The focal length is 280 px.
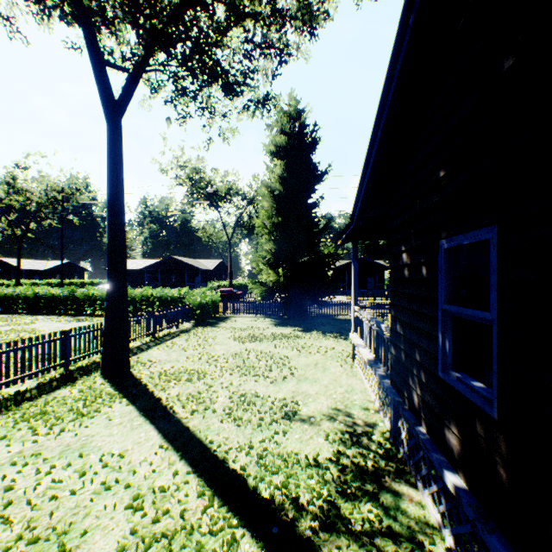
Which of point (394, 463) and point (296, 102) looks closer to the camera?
point (394, 463)

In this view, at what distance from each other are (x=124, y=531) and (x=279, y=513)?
1.92m

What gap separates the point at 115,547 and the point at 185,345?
31.5 feet

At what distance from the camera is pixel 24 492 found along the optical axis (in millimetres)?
3957

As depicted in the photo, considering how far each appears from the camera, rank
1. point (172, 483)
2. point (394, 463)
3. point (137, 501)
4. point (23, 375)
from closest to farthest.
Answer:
point (137, 501), point (172, 483), point (394, 463), point (23, 375)

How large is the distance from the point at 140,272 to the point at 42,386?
50.6m

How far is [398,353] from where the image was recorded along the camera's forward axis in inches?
188

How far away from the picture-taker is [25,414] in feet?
20.3

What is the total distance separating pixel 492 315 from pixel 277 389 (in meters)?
6.31

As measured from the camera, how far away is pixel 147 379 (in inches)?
324

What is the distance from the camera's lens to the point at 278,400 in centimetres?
696

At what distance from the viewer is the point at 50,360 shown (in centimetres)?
842

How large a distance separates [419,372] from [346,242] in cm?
739

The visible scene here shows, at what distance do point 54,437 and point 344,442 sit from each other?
5552 millimetres

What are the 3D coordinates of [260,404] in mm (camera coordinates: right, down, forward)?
(-381, 3077, 6586)

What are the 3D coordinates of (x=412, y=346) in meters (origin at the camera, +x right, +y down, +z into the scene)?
(2.05, 1.05, 4.14)

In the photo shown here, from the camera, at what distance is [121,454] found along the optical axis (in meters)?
4.73

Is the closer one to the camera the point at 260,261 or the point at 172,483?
the point at 172,483

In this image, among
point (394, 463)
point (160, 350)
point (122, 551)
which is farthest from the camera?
point (160, 350)

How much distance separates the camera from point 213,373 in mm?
8938

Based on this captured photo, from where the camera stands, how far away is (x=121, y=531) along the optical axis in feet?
11.0

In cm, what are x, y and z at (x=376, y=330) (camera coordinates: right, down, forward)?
(243, 132, 668)

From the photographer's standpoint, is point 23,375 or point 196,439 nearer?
point 196,439
